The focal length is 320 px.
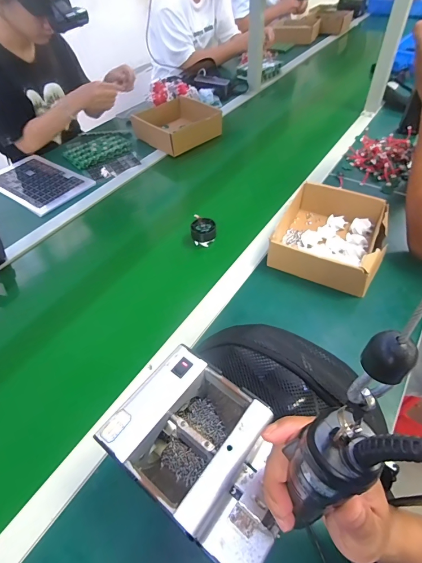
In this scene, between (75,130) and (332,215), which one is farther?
(75,130)

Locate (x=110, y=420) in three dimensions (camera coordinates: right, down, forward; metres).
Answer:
(-0.096, 0.133, 0.308)

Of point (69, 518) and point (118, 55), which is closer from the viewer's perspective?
point (69, 518)

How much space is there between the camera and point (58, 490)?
401 mm

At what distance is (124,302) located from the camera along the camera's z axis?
0.71 meters

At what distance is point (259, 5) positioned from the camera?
3.408 ft

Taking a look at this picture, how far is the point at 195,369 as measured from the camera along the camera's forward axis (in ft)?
1.12

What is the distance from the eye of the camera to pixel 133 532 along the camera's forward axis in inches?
14.41

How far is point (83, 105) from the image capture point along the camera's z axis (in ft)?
2.89

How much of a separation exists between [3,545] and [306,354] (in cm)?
42.6

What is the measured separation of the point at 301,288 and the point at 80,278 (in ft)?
1.47

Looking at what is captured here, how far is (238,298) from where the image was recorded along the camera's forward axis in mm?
602

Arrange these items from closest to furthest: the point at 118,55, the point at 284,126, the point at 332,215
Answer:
the point at 332,215 < the point at 284,126 < the point at 118,55

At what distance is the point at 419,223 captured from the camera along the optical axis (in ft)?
1.90

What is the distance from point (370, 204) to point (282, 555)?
60.8 centimetres

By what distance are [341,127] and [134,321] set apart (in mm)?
1414

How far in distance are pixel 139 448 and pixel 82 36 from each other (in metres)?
2.44

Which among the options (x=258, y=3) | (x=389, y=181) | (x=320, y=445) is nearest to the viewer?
(x=320, y=445)

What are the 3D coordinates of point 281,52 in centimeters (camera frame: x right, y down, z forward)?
(33.1, -107.1, 150.8)

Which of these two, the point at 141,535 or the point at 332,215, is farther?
the point at 332,215

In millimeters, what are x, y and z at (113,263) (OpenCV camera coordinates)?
(-215, -39, 711)

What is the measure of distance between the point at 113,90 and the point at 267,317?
75.9 cm

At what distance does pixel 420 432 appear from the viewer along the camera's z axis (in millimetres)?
960
